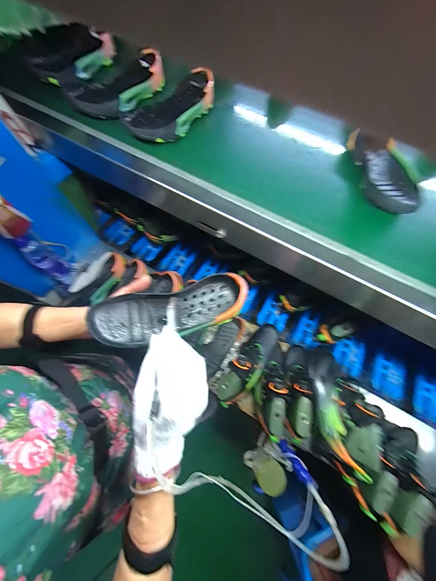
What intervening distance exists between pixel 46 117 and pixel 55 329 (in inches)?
19.91

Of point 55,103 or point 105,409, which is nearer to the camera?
point 105,409

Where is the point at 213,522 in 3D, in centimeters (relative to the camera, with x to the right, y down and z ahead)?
(-3.0, 149.6, 131.8)

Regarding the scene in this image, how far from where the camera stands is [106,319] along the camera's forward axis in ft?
1.08

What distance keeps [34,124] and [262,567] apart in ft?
7.08

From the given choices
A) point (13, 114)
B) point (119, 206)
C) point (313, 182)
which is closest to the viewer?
point (313, 182)

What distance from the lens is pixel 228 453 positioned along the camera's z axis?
1104mm

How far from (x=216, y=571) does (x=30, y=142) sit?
2.23m

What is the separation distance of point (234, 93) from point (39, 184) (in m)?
0.57

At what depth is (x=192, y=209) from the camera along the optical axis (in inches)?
16.12

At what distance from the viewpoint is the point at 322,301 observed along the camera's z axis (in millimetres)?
659

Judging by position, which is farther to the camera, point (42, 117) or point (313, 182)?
point (42, 117)

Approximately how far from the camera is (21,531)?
0.16 meters

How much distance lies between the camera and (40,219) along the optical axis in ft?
2.30

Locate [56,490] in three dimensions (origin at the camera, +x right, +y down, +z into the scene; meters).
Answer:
(-0.154, 0.190, 0.194)

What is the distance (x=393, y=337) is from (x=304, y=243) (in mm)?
639

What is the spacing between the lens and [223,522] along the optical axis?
51.50 inches

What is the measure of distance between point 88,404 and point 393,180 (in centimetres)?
72.4

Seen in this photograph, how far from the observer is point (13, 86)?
47.9 cm

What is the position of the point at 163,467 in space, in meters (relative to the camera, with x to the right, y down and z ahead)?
(-0.066, 0.212, 0.244)

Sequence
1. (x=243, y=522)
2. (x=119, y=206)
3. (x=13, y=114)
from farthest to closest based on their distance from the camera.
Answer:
(x=243, y=522), (x=119, y=206), (x=13, y=114)

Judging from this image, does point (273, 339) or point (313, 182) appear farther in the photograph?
point (273, 339)

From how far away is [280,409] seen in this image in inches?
19.11
